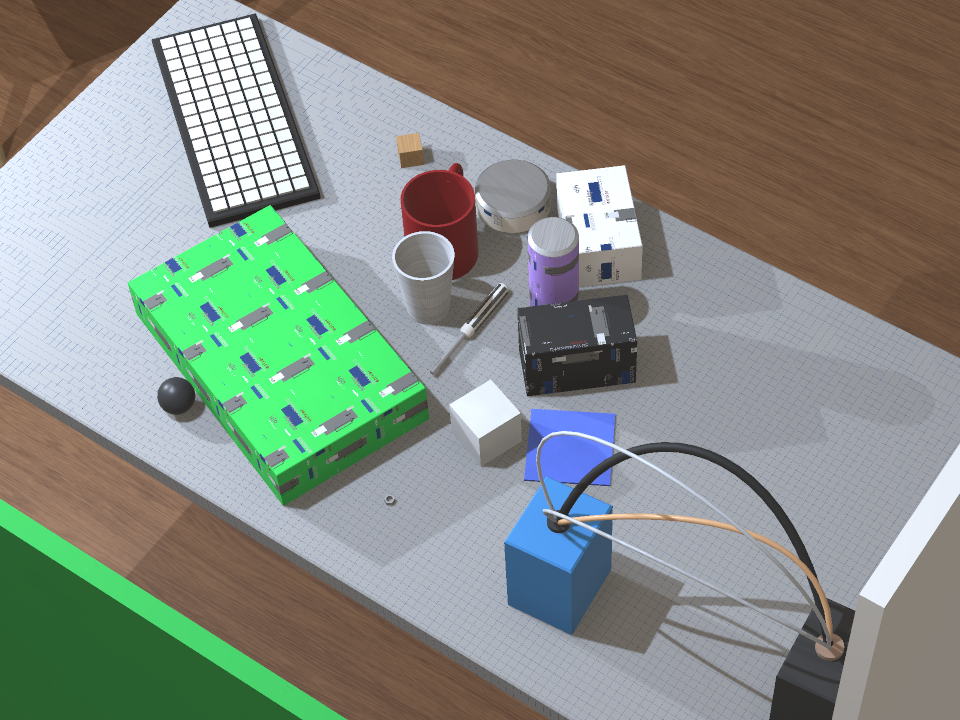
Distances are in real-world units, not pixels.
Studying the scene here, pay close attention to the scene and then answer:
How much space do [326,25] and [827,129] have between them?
2.905 ft

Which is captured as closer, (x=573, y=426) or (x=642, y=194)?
(x=573, y=426)

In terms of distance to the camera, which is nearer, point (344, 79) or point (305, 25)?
point (344, 79)

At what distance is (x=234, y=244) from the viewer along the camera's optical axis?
2270 millimetres

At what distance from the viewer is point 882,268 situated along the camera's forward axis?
329.3 cm

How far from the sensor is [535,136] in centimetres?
348.2

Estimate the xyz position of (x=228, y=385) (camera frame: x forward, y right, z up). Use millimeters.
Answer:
(2161, -259, -26)

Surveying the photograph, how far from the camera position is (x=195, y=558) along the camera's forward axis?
9.956ft

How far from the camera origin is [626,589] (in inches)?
81.49

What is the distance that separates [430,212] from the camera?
2.32m

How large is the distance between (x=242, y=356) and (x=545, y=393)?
0.32 m

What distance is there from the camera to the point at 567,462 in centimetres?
215.6

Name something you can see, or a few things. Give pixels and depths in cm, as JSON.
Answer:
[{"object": "tile", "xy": [567, 450], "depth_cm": 216.5}, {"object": "cube", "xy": [485, 422], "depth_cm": 212.9}]

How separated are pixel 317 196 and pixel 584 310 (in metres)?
0.38

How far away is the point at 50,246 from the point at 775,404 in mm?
826

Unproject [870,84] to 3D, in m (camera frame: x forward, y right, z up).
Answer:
(3.520, 0.656, 0.463)

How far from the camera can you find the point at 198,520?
3.07m

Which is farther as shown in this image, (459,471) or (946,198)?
(946,198)
